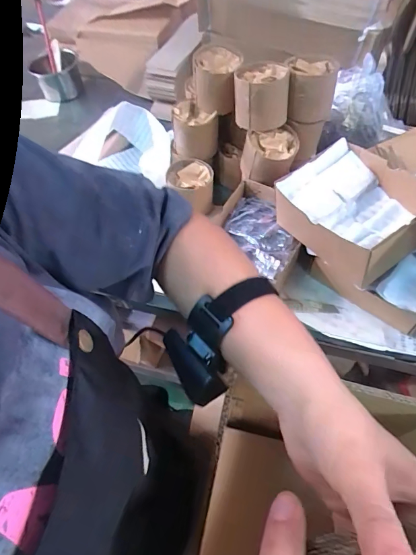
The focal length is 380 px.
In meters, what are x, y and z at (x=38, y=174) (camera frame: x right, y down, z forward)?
(-0.115, -0.070, 0.258)

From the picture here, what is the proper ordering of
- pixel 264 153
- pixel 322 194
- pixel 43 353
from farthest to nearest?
pixel 264 153 → pixel 322 194 → pixel 43 353

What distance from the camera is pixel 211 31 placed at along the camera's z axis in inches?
35.59

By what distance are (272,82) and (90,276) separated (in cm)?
49.9

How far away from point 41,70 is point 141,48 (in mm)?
283

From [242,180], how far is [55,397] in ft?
1.974

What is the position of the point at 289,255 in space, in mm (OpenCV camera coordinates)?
(137, -37, 640)

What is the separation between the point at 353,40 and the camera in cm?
76.7

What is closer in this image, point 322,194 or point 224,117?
point 322,194

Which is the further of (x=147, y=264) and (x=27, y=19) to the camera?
(x=27, y=19)

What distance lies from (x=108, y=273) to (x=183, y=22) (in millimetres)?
1024

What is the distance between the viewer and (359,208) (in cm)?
61.0

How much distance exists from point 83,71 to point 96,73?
0.129 feet

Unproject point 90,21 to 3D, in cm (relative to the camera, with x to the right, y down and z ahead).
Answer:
(-36.1, -78.8, 117.3)

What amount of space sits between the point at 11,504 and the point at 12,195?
0.573 feet

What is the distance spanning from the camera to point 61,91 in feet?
3.377

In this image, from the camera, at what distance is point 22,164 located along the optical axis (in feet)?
0.821

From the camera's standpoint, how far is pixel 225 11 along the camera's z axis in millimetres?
867

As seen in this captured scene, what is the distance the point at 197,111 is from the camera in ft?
2.464

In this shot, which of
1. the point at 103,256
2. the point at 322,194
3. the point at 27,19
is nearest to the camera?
the point at 103,256

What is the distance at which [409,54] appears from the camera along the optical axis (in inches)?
29.82

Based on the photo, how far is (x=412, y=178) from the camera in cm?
57.1

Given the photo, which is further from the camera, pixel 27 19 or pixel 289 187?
pixel 27 19
